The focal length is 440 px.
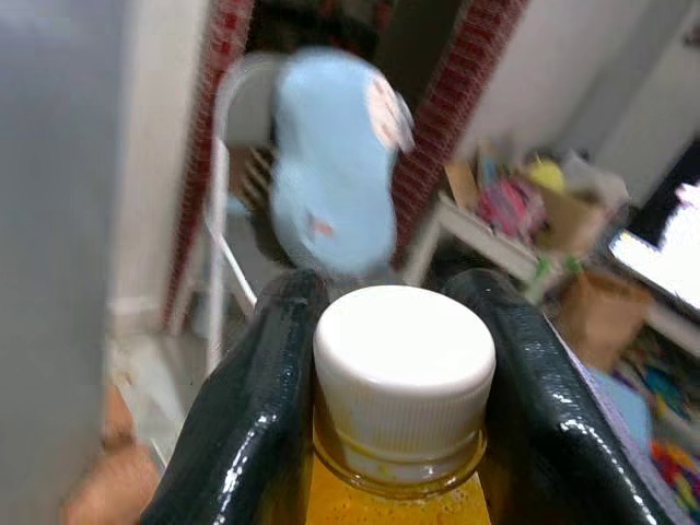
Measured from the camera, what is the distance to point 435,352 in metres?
0.066

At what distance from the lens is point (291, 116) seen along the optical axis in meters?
0.871

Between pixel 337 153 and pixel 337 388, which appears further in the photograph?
pixel 337 153

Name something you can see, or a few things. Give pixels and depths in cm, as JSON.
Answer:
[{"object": "bottle", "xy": [404, 383], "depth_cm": 6.1}]

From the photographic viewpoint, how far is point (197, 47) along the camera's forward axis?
85.9 centimetres

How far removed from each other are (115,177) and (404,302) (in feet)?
1.402

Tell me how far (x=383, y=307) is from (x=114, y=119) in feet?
1.337

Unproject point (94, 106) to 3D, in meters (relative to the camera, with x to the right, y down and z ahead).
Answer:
(-0.217, -0.130, 0.377)

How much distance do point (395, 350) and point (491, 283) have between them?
0.029 meters

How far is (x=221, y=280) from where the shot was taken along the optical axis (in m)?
0.884

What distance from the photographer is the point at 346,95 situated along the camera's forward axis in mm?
924

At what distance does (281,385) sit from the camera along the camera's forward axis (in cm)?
6.1

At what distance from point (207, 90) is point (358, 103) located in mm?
308

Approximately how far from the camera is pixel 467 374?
0.063 m

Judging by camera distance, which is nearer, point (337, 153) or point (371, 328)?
point (371, 328)

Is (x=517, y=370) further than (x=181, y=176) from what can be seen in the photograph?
No

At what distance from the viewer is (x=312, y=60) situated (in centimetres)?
90.0

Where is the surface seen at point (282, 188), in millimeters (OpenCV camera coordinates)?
(-131, -137, 870)
